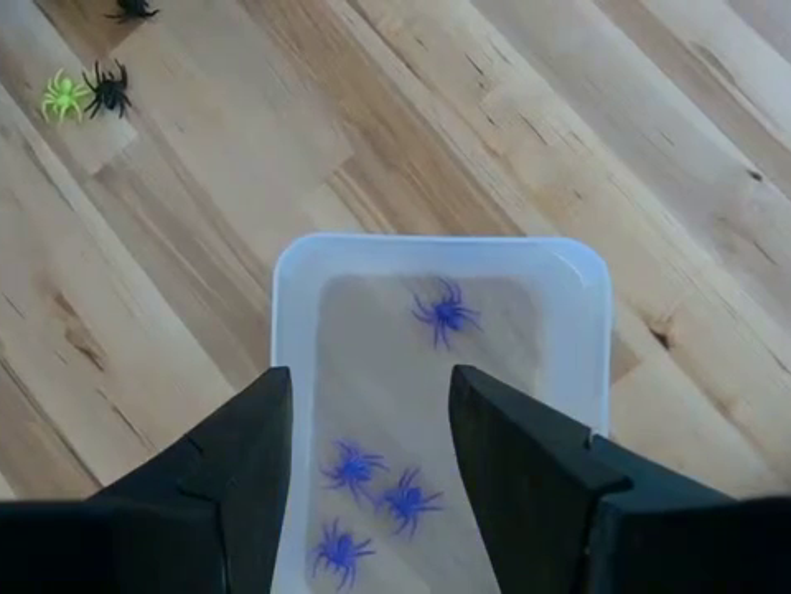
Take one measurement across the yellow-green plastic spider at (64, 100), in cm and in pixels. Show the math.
Physical span ≈ 2.4 cm
Endpoints: (58, 120), (71, 79)
Apparent span = √((71 - 58)² + (120 - 79)²) = 43 px
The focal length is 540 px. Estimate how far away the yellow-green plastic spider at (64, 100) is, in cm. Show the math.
Depth = focal length × physical span / apparent span = 540 × 2.4 / 43 = 30.1 cm
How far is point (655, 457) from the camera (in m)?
0.253
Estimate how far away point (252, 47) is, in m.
0.289
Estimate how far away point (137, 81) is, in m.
0.296
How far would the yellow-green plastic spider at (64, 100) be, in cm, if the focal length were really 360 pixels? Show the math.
Depth = focal length × physical span / apparent span = 360 × 2.4 / 43 = 20.1 cm
